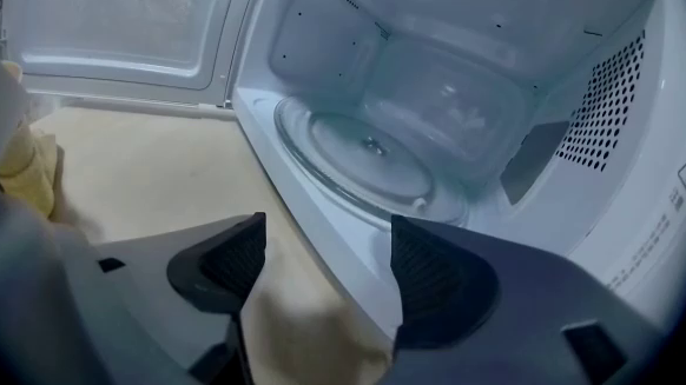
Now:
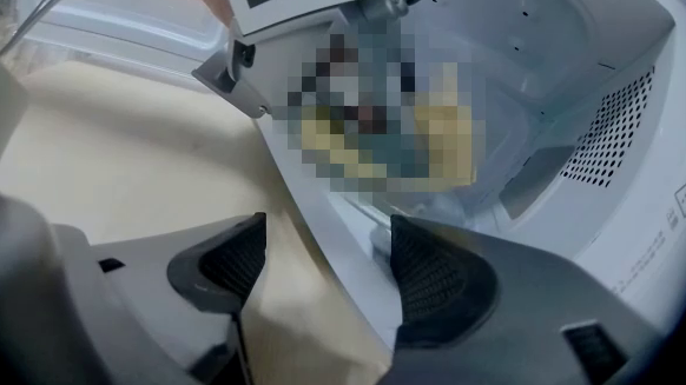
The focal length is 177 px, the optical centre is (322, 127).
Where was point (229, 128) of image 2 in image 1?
[225, 149]
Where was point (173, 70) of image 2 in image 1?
[164, 101]
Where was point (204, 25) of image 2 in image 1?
[186, 53]
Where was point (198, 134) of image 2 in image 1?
[196, 159]
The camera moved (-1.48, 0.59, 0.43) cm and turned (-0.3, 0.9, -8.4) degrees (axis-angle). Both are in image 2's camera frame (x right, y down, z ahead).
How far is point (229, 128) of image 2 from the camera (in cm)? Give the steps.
Match in image 1: (225, 149)
Lens distortion: too large to triangulate
Estimated depth ≈ 18.2 cm
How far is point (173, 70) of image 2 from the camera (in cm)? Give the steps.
Match in image 1: (164, 101)
Lens distortion: too large to triangulate
Estimated depth ≈ 17.9 cm
